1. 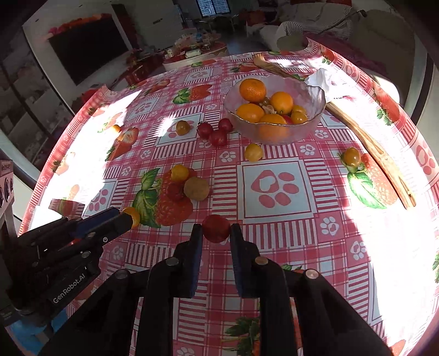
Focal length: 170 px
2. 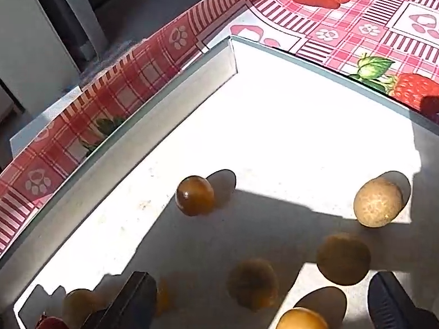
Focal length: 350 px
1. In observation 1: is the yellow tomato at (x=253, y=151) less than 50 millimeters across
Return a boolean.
True
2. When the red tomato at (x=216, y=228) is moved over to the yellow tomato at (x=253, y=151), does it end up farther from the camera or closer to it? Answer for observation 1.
Farther
